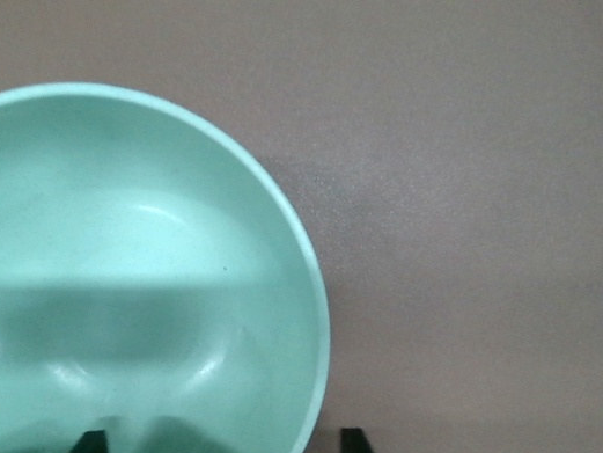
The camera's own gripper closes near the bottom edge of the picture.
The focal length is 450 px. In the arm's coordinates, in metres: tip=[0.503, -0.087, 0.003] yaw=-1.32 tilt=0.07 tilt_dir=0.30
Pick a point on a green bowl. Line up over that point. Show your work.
Green bowl: at (97, 265)
Spot straight below the gripper: (224, 443)
Offset right in the picture ≈ -0.045 m
Offset up in the picture ≈ 0.066 m
Picture right, in the arm's axes = (cos(yaw), sin(yaw)) = (cos(-1.32), sin(-1.32)) = (0.248, -0.969)
Picture up, in the arm's axes = (-sin(yaw), cos(yaw)) = (0.969, 0.248)
Move = offset right · picture right + offset up · picture up = -0.045 · (0.248, -0.969) + 0.066 · (0.969, 0.248) = (0.053, 0.060) m
Target = tip + move = (0.503, -0.087) + (0.053, 0.060) = (0.556, -0.027) m
Distance to move = √(0.053² + 0.060²) = 0.080 m
Lined up before the move (within 0.02 m)? 0.080 ≥ 0.02, so no
